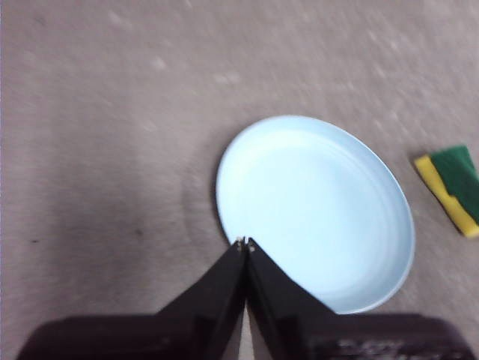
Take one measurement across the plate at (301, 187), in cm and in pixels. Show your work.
Real size ≈ 21.0 cm
Opposite edges: (228, 147), (409, 267)
Apparent size = √((409 − 228)² + (267 − 147)²) = 217 px
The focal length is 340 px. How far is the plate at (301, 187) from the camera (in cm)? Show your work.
Distance from the camera = focal length × real size ÷ apparent size = 340 × 21.0 ÷ 217 = 32.9 cm
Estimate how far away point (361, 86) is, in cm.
47.7
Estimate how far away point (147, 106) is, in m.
0.349
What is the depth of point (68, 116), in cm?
31.5
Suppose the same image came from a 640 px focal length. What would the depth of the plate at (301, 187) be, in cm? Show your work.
Distance from the camera = focal length × real size ÷ apparent size = 640 × 21.0 ÷ 217 = 61.9 cm
